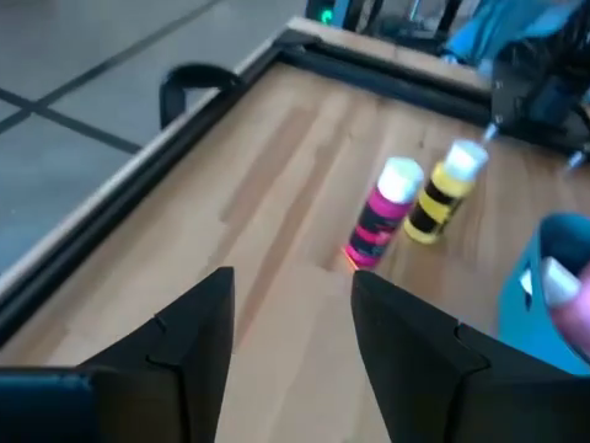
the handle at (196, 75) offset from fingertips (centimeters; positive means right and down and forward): [-8.5, -6.1, 39.7]
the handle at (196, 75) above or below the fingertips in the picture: above
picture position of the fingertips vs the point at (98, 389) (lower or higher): higher
